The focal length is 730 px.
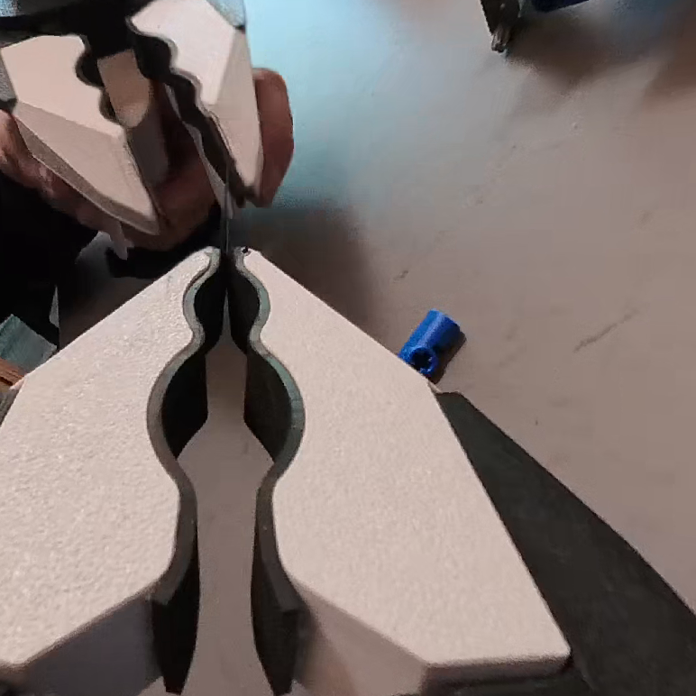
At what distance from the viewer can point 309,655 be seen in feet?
0.242

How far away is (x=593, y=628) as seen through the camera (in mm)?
73

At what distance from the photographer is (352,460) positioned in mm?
86

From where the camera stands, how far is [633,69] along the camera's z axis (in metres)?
0.187

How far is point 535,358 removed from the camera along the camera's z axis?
0.164 metres

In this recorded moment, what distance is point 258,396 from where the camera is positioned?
4.20 inches

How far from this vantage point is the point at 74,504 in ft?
0.246
